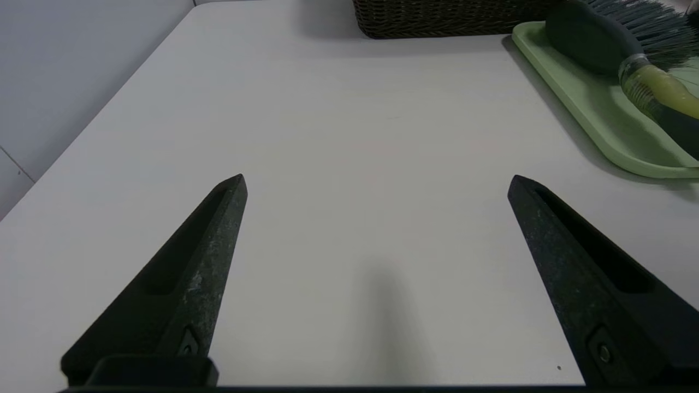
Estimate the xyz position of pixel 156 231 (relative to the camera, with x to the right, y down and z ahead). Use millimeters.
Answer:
(-125, 25, 232)

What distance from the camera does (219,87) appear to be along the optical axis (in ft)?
1.18

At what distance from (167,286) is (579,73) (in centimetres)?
40.7

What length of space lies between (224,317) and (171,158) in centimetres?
15.5

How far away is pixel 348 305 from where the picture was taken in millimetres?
190

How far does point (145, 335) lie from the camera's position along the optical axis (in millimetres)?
64

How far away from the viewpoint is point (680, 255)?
202 mm

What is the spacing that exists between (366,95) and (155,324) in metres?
0.30

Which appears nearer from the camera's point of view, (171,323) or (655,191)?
(171,323)

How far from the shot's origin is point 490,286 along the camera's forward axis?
0.635 ft

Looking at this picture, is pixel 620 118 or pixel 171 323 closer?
pixel 171 323

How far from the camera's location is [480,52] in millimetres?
392

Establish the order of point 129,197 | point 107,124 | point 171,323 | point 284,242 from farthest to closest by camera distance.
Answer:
1. point 107,124
2. point 129,197
3. point 284,242
4. point 171,323

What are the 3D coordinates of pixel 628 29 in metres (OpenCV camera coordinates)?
(0.256, -0.149, 0.316)

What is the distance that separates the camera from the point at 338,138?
293mm

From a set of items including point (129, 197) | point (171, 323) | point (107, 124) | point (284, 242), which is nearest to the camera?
point (171, 323)

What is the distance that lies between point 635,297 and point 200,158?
11.02 inches

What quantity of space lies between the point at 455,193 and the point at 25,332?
0.868 ft

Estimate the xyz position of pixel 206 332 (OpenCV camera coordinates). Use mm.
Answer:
(-34, 33, 84)

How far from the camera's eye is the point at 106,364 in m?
0.06

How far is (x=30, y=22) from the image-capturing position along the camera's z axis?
0.914ft

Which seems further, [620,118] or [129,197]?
[620,118]

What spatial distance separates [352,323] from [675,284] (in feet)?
0.58
